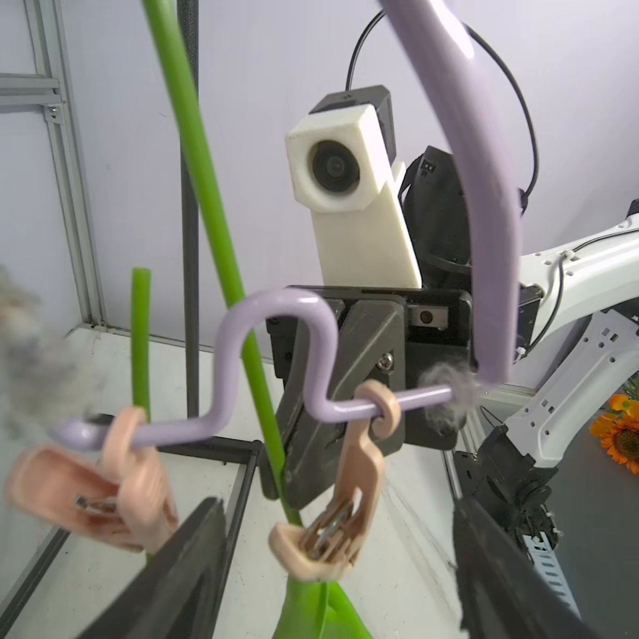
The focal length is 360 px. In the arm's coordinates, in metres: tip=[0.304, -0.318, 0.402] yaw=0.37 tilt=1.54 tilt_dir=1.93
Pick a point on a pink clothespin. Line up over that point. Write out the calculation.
Pink clothespin: at (316, 553)
Going straight down, the gripper lands at: (336, 539)
Offset right in the image ≈ -0.004 m
Offset up in the image ≈ 0.001 m
Image right, in the arm's axes = (cos(yaw), sin(yaw)) = (cos(0.37), sin(0.37)) = (0.932, 0.362)
Image up, in the arm's axes = (-sin(yaw), cos(yaw)) = (-0.362, 0.932)
Move = offset right × image right + offset up × image up = -0.004 × (0.932, 0.362) + 0.001 × (-0.362, 0.932) = (-0.004, -0.001) m
Goal = tip + move = (0.304, -0.318) + (-0.004, -0.001) = (0.300, -0.319) m
Length of the move = √((-0.004)² + (-0.001)²) = 0.004 m
Lined up before moving (within 0.02 m)? 0.004 < 0.02, so yes
